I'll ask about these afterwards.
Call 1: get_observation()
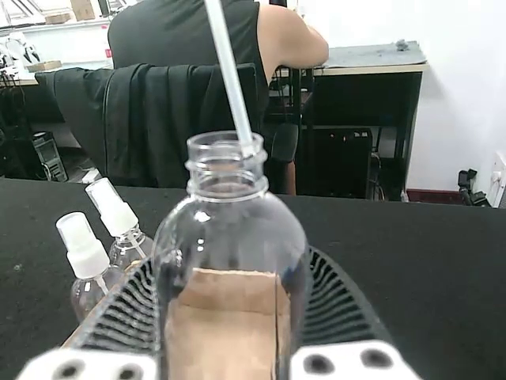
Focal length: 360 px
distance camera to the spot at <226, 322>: 9.7 cm
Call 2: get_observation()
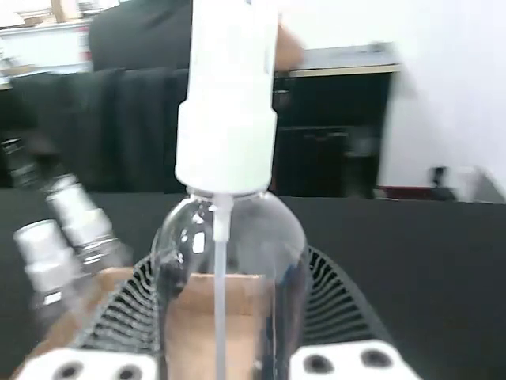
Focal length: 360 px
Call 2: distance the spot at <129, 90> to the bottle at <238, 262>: 59.8 cm
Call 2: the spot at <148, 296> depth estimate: 10.0 cm
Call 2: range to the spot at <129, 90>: 62.4 cm
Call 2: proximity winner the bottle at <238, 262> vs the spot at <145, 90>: the bottle at <238, 262>
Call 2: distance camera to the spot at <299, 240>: 10.3 cm
